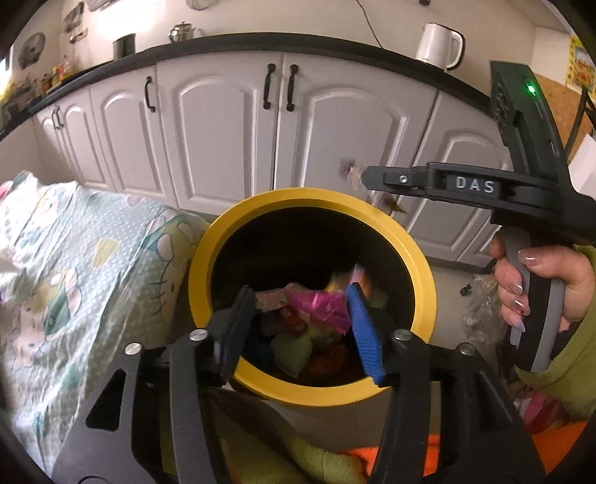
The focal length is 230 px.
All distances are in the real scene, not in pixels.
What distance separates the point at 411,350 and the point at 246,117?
64.6cm

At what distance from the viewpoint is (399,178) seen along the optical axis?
0.148 metres

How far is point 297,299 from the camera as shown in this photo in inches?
15.02

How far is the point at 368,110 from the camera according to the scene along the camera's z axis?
0.499m

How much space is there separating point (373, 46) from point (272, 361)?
2.213ft

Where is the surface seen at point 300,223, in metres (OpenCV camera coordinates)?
(0.003, -0.019, 0.337)

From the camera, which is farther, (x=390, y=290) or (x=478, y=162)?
(x=478, y=162)

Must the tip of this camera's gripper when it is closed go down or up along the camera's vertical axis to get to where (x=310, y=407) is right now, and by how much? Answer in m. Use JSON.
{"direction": "down", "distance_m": 0.098}

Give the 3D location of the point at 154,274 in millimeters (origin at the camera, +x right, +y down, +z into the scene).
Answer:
(-116, 30, 158)

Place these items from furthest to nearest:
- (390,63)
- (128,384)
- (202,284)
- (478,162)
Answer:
(478,162) → (390,63) → (202,284) → (128,384)

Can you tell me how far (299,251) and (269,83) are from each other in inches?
16.53

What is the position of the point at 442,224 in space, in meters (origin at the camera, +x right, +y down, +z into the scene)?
(0.524, -0.046, 0.710)

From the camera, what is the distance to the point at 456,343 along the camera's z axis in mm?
682

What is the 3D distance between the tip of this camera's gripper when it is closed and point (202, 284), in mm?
121

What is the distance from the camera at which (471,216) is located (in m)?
0.659

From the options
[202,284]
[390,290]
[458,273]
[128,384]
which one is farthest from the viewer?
[458,273]

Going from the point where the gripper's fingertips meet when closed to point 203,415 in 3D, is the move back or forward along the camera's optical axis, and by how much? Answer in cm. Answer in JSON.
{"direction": "back", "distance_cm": 8.9}

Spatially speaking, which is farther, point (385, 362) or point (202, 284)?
point (202, 284)

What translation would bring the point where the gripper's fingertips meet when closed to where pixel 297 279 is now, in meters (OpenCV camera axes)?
(0.000, 0.044, 0.288)

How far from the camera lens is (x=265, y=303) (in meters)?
0.365

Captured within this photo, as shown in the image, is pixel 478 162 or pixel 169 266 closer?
pixel 169 266

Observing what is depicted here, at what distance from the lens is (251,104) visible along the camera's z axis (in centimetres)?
53.1

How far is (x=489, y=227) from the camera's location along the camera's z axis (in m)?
0.673

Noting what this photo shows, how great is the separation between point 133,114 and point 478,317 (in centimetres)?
152.5

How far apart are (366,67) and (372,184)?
0.449 meters

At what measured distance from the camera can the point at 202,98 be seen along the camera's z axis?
20.63 inches

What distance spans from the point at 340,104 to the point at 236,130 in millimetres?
300
